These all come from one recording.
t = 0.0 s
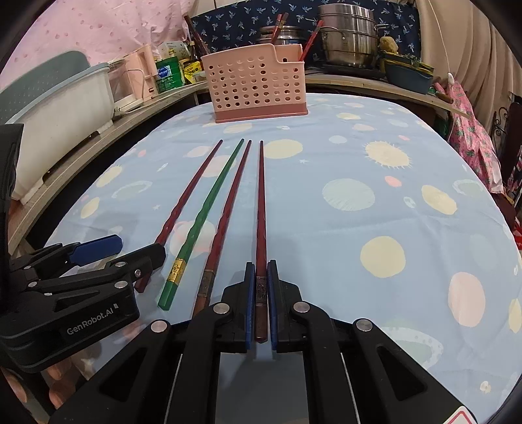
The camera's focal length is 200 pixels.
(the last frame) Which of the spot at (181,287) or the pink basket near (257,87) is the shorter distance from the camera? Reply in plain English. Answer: The spot at (181,287) and the pink basket near (257,87) differ in depth, and the closer of them is the spot at (181,287).
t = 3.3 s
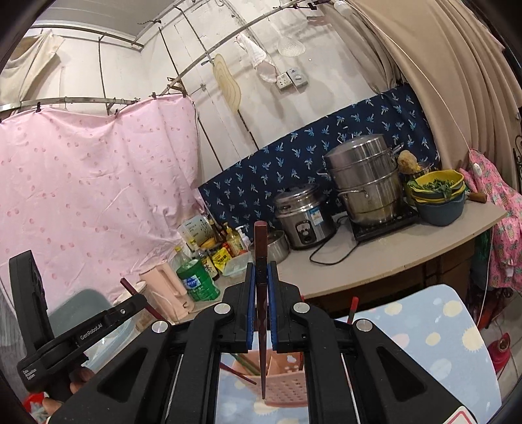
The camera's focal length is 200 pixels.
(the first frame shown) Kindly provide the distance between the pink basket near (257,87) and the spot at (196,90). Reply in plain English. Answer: Measured point to point, the pink basket near (257,87) and the spot at (196,90) are 404 millimeters apart.
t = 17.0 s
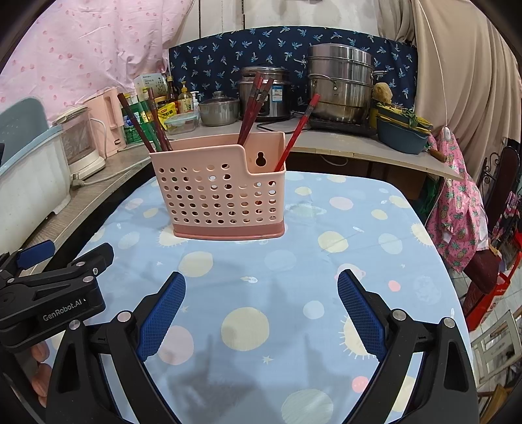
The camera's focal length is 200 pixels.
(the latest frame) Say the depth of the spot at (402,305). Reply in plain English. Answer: The z-distance from the camera to the spot at (402,305) is 194 millimeters.
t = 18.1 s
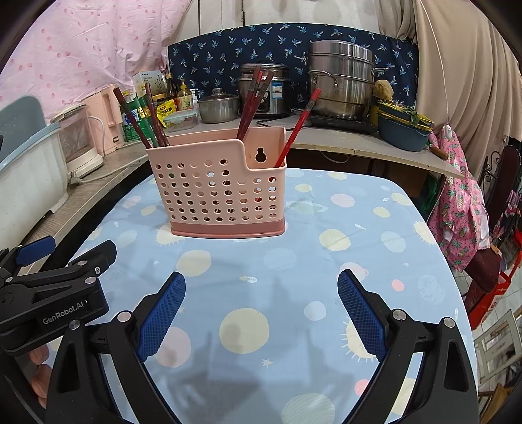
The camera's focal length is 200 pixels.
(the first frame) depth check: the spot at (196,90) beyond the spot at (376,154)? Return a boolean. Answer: true
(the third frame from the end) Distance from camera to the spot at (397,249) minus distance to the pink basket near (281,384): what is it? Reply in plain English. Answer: The front-to-back separation from the pink basket near (281,384) back to the spot at (397,249) is 304 millimeters.
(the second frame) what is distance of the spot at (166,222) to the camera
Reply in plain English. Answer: The distance between the lens and the spot at (166,222) is 1028 millimeters.
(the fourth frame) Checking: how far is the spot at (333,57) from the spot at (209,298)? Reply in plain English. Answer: The distance from the spot at (333,57) to the spot at (209,298) is 786 millimeters.
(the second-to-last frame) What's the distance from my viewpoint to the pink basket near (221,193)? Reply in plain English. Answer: The range from the camera to the pink basket near (221,193) is 261 millimeters.
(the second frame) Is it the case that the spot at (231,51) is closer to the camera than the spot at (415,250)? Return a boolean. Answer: false
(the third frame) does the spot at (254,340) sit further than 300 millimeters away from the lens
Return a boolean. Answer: false
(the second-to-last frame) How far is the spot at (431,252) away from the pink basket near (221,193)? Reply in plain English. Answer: As the crow flies, the spot at (431,252) to the pink basket near (221,193) is 356 millimeters.
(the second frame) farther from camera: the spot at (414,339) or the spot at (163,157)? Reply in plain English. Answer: For the spot at (414,339) versus the spot at (163,157), the deeper object is the spot at (163,157).
